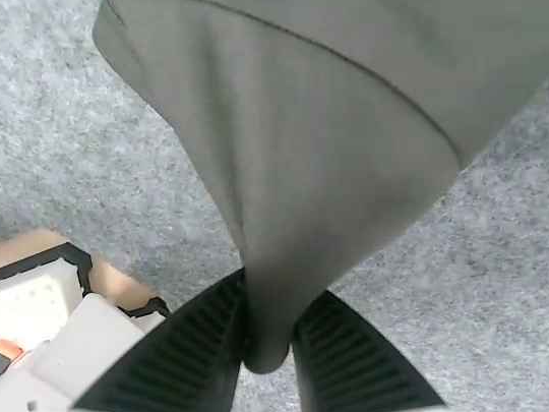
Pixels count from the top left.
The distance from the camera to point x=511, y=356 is 23 cm.
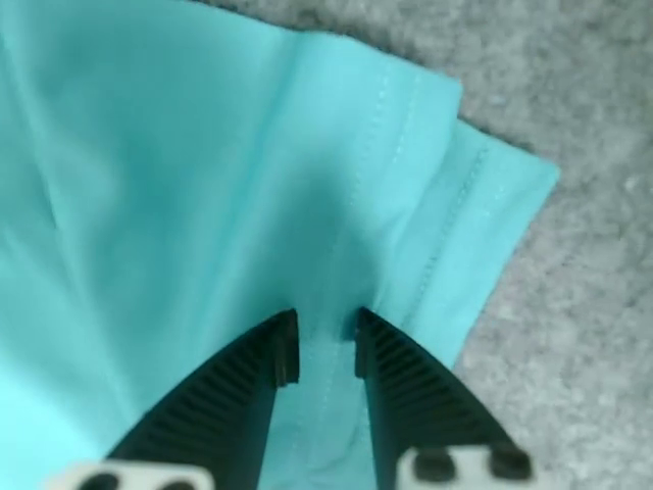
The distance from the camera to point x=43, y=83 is 10 cm.
